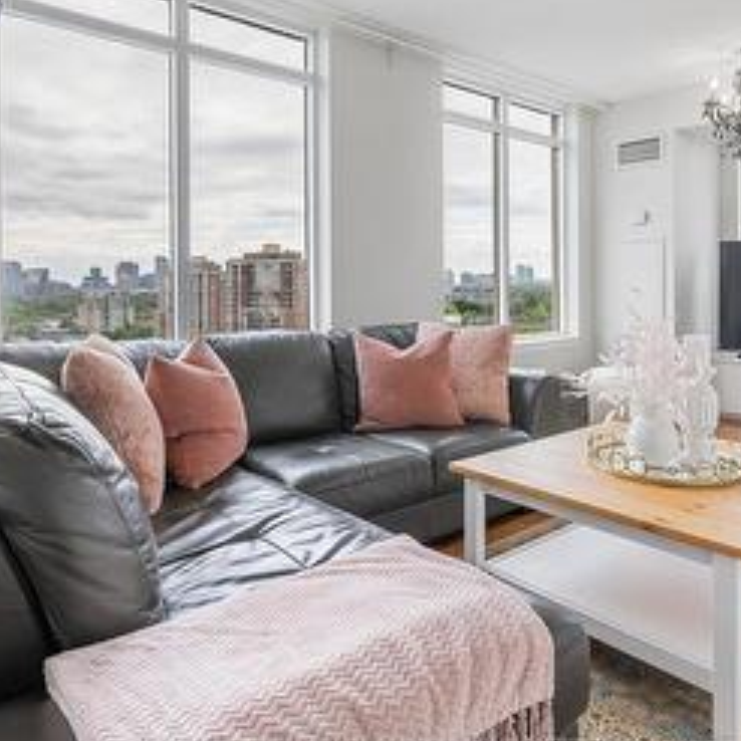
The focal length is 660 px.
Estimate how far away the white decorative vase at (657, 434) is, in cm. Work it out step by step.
Opposite edges: (654, 406), (654, 468)
Physical size ≈ 19.4 cm
Size in pixels = 468 − 406 = 62 px
Depth = focal length × physical size ÷ size in pixels = 660 × 19.4 ÷ 62 = 206.5 cm
